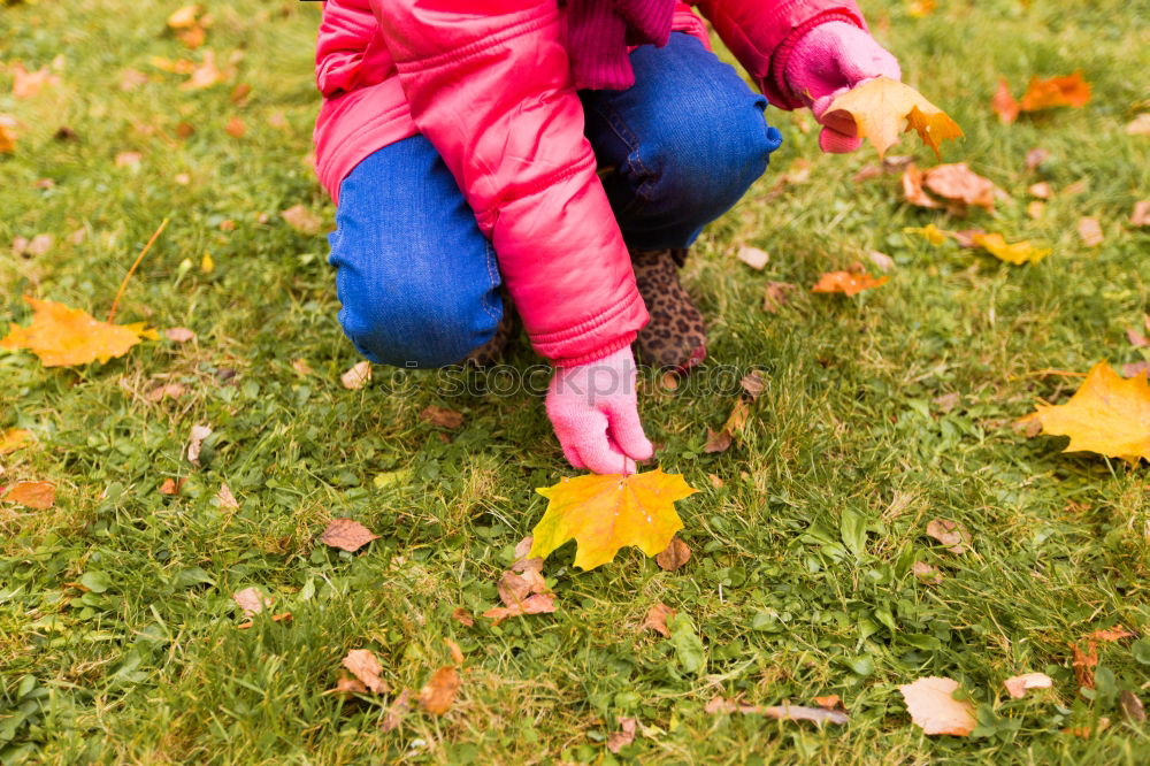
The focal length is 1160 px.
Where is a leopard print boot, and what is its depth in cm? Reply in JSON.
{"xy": [668, 313], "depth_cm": 105.0}
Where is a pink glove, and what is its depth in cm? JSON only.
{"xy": [835, 76], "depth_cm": 88.3}
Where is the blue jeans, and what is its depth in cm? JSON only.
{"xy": [443, 240], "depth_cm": 87.5}
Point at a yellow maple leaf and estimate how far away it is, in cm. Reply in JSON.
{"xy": [610, 515], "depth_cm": 86.9}
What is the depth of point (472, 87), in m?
0.83
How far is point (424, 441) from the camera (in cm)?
99.7
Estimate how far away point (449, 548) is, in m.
0.91
